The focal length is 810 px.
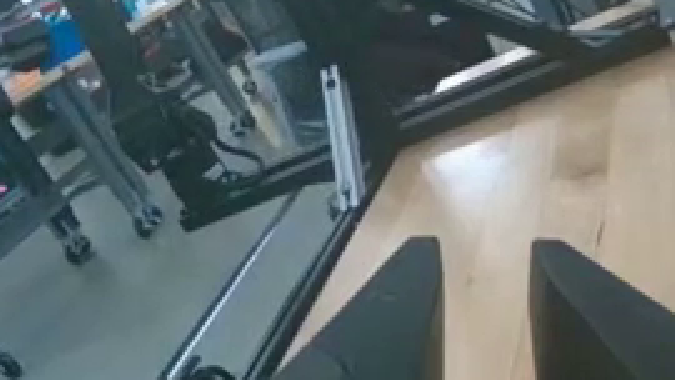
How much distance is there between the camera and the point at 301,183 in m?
0.877

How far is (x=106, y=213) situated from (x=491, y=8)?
143.27 inches

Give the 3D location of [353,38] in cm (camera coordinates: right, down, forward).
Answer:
(1.8, -14.9, 79.5)

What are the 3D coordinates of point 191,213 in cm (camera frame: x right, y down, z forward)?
(-16.0, 2.5, 92.6)

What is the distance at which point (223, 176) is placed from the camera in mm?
907

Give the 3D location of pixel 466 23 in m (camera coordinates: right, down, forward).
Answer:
(0.121, -0.155, 0.741)

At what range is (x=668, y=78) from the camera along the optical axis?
62.5 centimetres

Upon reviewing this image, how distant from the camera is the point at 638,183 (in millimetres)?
513

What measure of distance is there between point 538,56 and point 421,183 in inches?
7.21

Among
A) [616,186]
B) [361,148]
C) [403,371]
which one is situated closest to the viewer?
[403,371]

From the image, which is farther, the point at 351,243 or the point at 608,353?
the point at 351,243

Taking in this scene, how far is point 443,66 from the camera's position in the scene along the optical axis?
2.794ft

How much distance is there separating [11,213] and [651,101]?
361.2 cm

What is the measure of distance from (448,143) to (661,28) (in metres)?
0.223

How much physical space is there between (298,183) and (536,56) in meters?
0.284

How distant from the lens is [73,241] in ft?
12.798

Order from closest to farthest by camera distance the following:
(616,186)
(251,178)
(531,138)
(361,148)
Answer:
(616,186)
(531,138)
(361,148)
(251,178)

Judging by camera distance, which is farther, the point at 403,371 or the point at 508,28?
the point at 508,28

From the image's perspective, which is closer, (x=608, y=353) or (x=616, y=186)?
(x=608, y=353)

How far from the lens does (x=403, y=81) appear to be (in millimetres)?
827

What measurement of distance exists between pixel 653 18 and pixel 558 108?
123 millimetres

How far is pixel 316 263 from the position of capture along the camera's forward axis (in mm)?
684

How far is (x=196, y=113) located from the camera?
2.906 feet
